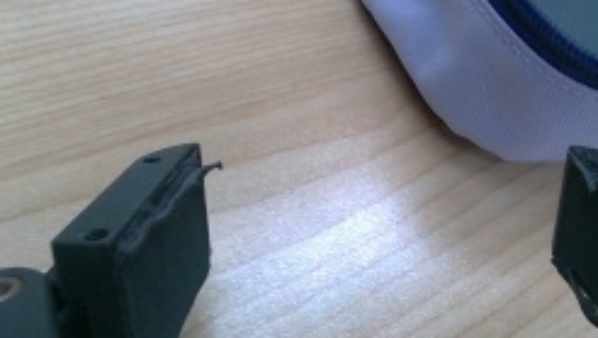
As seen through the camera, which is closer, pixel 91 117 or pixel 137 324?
pixel 137 324

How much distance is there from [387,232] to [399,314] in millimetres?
22

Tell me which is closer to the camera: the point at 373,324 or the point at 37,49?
the point at 373,324

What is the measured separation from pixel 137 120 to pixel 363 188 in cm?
6.1

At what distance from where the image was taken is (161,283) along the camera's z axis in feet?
0.26

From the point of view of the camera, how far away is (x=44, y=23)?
0.15 meters

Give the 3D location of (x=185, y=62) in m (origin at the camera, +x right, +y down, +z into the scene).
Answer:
(-0.031, -0.030, 0.154)

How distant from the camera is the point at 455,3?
0.13 metres

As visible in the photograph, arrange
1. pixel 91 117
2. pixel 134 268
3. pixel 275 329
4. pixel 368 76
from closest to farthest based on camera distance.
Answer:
pixel 134 268, pixel 275 329, pixel 91 117, pixel 368 76

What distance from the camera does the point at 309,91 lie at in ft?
0.51

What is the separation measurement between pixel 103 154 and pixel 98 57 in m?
0.03

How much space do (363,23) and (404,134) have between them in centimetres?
4.5

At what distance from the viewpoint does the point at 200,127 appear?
14.3 cm

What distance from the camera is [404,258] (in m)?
0.13

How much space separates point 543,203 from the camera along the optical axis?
146 mm

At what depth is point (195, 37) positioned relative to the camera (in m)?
0.16

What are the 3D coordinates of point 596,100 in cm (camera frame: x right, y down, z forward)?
(6.9, -1.6, 11.6)

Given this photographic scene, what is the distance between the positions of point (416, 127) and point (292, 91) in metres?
0.04

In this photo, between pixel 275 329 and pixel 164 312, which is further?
pixel 275 329

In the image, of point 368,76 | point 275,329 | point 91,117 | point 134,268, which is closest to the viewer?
point 134,268

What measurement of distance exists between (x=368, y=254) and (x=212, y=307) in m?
0.04

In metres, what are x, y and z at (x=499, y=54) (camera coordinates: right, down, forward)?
(0.048, -0.027, 0.123)

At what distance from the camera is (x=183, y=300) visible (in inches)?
3.43
